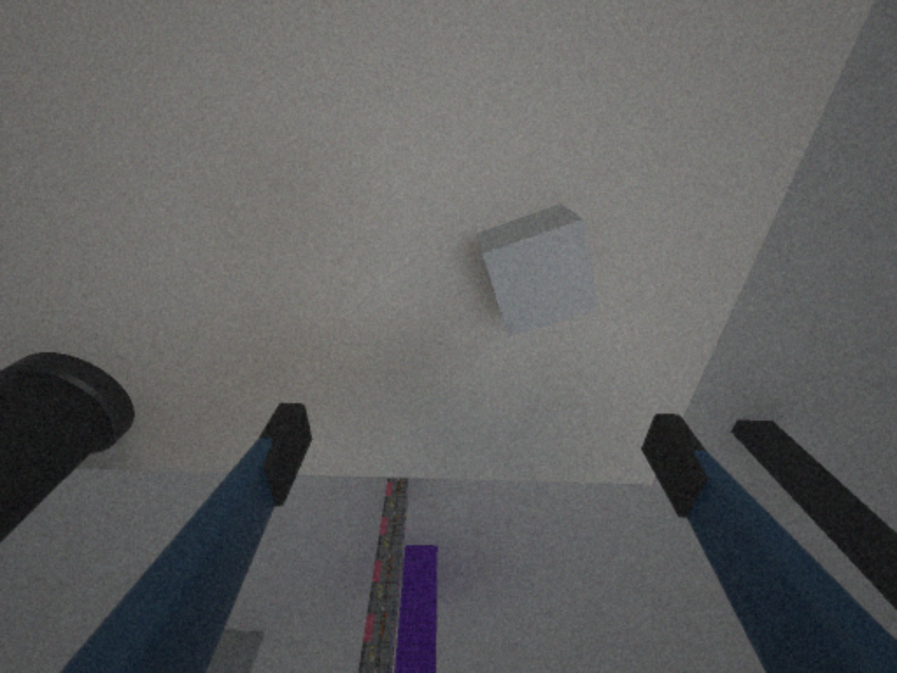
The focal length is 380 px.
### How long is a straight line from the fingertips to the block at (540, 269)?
About 12.7 cm straight-line.

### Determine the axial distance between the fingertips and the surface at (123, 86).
Looks like 15.9 cm.

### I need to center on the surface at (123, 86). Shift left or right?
Left, no doubt.

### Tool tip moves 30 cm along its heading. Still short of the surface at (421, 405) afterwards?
No

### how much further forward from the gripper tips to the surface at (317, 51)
16.2 cm.

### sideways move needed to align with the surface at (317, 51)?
It comes to 8.1 cm left.

